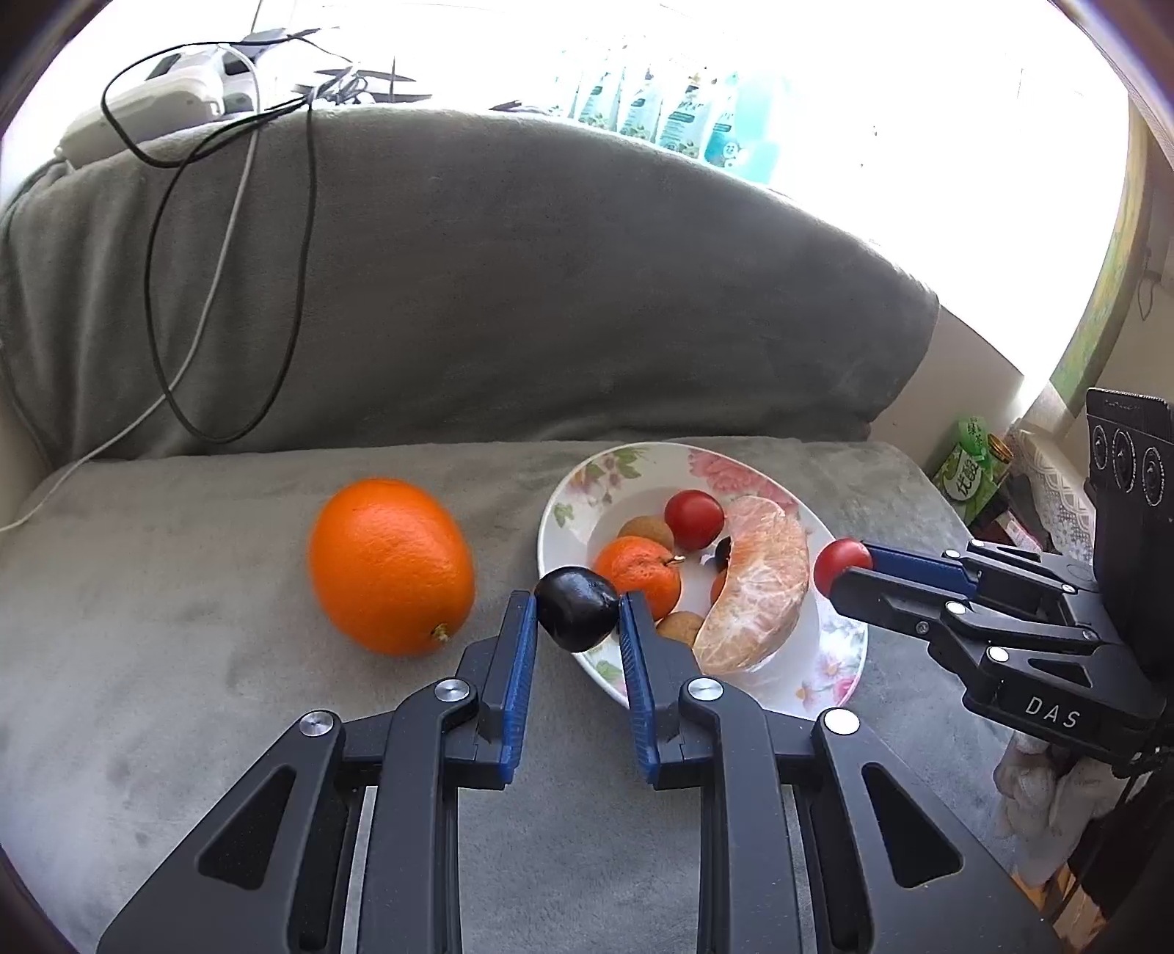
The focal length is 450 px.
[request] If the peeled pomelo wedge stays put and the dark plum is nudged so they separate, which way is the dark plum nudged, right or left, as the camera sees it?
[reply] left
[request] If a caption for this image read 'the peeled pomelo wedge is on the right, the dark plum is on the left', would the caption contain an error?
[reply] no
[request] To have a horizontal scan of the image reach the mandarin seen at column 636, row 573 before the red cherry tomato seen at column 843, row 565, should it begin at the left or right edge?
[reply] left
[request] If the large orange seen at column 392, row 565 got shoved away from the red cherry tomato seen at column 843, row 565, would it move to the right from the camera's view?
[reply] no
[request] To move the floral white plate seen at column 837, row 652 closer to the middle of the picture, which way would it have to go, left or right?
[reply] left
